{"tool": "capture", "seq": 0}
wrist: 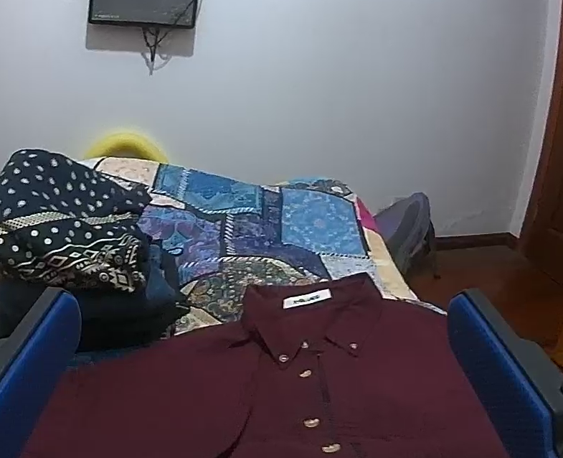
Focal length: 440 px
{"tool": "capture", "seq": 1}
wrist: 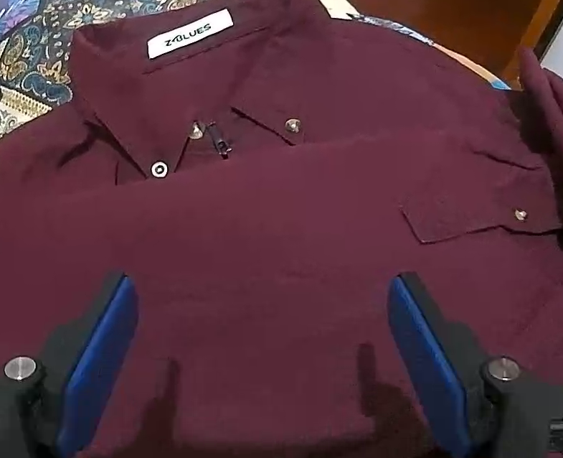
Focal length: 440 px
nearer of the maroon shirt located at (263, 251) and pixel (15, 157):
the maroon shirt located at (263, 251)
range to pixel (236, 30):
11.3 inches
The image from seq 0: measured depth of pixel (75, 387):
18.2 inches
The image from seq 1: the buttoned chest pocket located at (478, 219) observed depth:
8.6 inches
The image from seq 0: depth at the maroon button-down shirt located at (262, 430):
15.6 inches
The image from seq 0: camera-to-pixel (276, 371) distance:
19.9 inches
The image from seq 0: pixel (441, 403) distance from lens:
15.8 inches
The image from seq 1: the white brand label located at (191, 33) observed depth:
11.3 inches
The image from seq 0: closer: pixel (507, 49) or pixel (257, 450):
pixel (257, 450)
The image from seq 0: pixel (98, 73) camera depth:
57.8 inches
